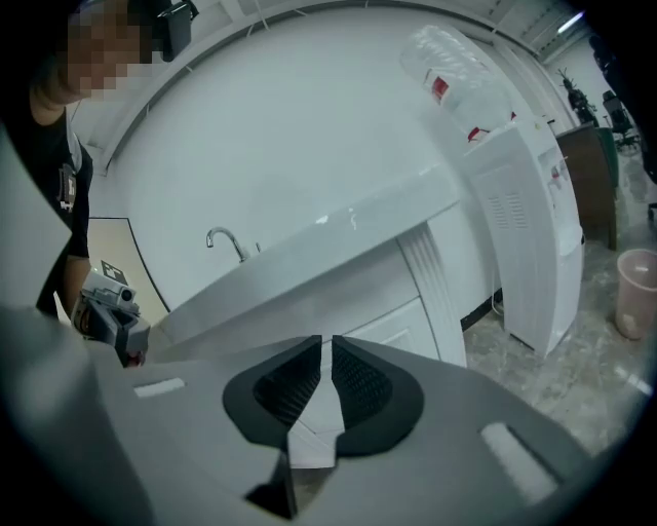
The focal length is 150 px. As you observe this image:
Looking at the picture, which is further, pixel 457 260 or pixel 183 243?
pixel 183 243

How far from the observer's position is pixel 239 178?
652 mm

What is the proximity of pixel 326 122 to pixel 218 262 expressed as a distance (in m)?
0.88

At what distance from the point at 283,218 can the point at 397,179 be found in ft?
1.75

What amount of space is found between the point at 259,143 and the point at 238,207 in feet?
1.10

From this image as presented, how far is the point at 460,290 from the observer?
2.081 ft

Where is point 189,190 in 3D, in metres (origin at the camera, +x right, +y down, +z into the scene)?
(-0.777, -0.400, 0.679)

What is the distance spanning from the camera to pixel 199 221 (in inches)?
27.29

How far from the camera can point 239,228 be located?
2.231 ft

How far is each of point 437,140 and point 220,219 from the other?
117.0cm

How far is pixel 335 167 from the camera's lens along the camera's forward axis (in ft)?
2.03

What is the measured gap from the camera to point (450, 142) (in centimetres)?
55.2

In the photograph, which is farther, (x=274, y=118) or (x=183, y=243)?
(x=183, y=243)

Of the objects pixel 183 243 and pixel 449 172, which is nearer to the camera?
pixel 449 172

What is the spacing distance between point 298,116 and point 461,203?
2.967ft

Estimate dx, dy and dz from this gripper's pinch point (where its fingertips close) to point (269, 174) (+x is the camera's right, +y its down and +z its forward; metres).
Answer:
(-0.247, -0.450, 0.534)

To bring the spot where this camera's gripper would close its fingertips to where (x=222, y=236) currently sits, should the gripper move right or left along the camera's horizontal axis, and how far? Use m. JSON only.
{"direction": "left", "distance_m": 0.506}

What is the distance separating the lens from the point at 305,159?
2.042ft

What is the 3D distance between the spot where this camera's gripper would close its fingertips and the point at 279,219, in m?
0.63

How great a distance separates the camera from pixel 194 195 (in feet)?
2.23

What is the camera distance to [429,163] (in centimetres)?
57.9

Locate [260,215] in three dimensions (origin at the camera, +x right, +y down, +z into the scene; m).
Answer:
(-0.294, -0.205, 0.665)

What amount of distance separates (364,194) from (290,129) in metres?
0.49

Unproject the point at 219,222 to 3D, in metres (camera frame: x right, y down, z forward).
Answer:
(-0.532, -0.190, 0.685)
